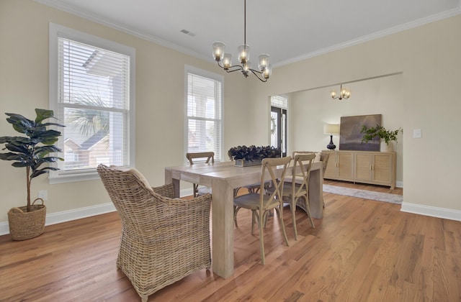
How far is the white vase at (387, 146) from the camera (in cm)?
528.5
